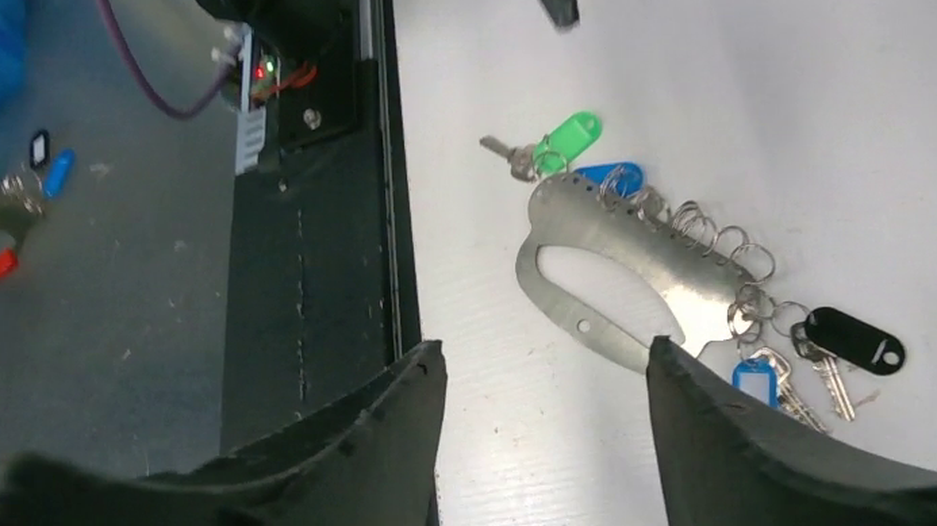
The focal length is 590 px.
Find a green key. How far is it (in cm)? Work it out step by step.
Pixel: (572, 138)
Opposite edges: (538, 168), (596, 116)
Apparent size = √((596 - 538)² + (168 - 116)²) = 78 px
True size ≈ 4.9 cm
Distance from the camera = focal length × true size / apparent size = 590 × 4.9 / 78 = 37.1 cm
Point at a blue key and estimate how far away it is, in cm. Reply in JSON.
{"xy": [755, 377], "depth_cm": 29.9}
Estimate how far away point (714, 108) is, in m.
0.351
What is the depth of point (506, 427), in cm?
33.1
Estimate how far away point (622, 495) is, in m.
0.302
